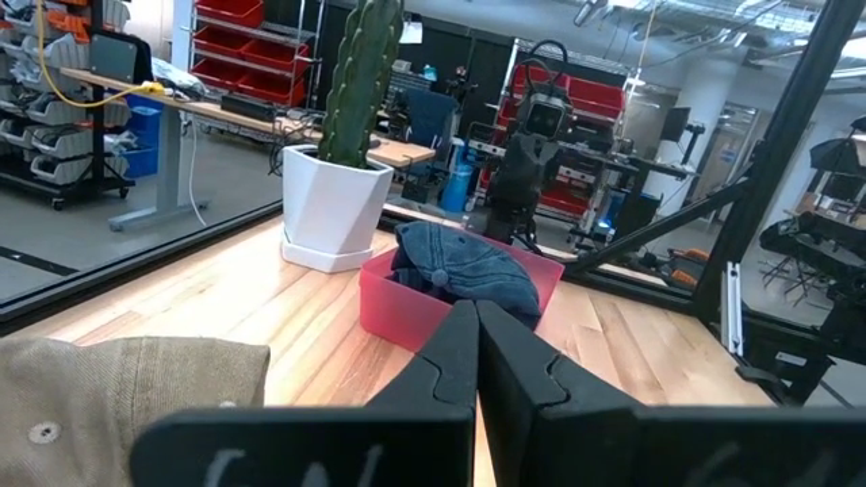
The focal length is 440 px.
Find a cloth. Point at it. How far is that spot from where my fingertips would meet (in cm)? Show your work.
Where the fingertips would meet: pixel (477, 324), depth ≈ 11.0 cm
Cloth: pixel (449, 264), depth ≈ 45.2 cm
Forward = object depth − fingertip depth = 45.2 − 11.0 = 34.2 cm
Right of the fingertips ≈ 0.4 cm
Down from the fingertips ≈ -0.2 cm
Distance = √(forward² + right² + down²) = √(34.2² + 0.4² + (-0.2)²) = 34.2 cm
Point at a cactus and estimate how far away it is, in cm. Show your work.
Location: (374, 22)
Opposite edges: (334, 73), (387, 86)
Apparent size = √((387 − 334)² + (86 − 73)²) = 55 px
Real size ≈ 6.4 cm
Distance from the camera = focal length × real size / apparent size = 440 × 6.4 / 55 = 51.2 cm
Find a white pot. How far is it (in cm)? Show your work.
Location: (334, 195)
Opposite edges: (283, 199), (377, 223)
Apparent size = √((377 − 283)² + (223 − 199)²) = 97 px
Real size ≈ 12.7 cm
Distance from the camera = focal length × real size / apparent size = 440 × 12.7 / 97 = 57.6 cm
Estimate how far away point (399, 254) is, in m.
0.48
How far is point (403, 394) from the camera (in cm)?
6.2
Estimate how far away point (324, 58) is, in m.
4.89
